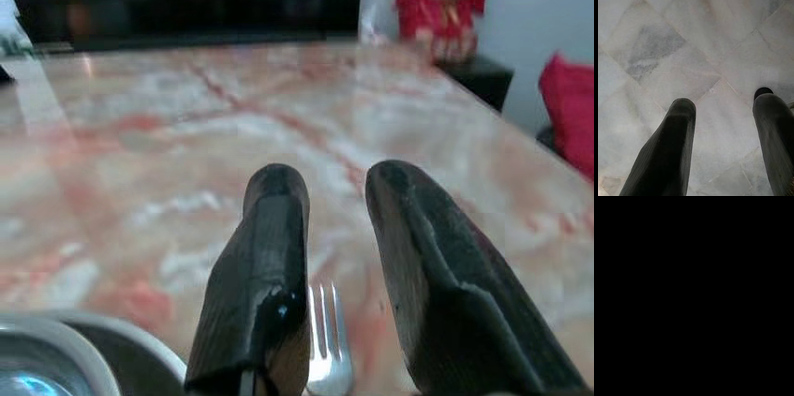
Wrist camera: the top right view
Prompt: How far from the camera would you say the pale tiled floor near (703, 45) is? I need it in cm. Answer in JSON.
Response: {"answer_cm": 65.0}

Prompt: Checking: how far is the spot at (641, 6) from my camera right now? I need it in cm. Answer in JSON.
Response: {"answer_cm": 69.7}

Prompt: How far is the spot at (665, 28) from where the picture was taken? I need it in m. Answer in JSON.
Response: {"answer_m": 0.680}

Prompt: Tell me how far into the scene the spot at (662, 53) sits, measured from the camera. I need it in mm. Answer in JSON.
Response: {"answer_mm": 693}

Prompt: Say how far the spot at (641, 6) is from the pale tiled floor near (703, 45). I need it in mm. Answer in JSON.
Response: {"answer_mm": 282}

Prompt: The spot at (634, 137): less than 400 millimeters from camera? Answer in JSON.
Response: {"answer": false}

